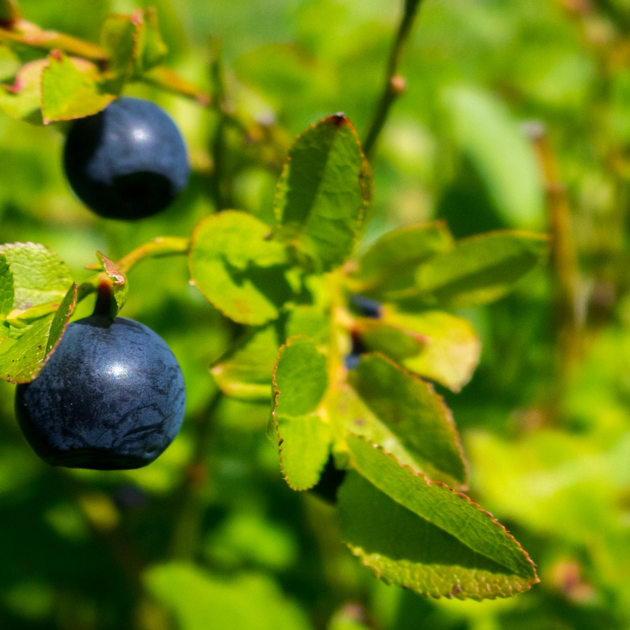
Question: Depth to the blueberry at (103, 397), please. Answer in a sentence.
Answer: From the viewpoint of this photo, the blueberry at (103, 397) is 4.9 cm away.

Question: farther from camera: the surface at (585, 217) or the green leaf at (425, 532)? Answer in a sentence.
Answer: Of the surface at (585, 217) and the green leaf at (425, 532), the one sitting further away is the surface at (585, 217).

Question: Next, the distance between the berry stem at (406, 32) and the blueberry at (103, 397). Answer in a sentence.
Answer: The Euclidean distance from the berry stem at (406, 32) to the blueberry at (103, 397) measures 2.6 cm.

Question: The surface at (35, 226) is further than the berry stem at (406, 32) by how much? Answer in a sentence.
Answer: Along the viewing axis, the surface at (35, 226) lies beyond the berry stem at (406, 32) by 4.7 cm.

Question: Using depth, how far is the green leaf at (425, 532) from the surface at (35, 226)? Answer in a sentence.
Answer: The vector from the green leaf at (425, 532) to the surface at (35, 226) has a length of 6.8 cm.

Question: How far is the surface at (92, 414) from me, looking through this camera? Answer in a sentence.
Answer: From the viewpoint of this photo, the surface at (92, 414) is 4.9 cm away.

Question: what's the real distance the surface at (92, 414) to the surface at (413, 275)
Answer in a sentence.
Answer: The vector from the surface at (92, 414) to the surface at (413, 275) has a length of 2.1 cm.

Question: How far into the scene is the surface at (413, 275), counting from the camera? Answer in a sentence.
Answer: The camera sees the surface at (413, 275) at a depth of 6.0 cm.

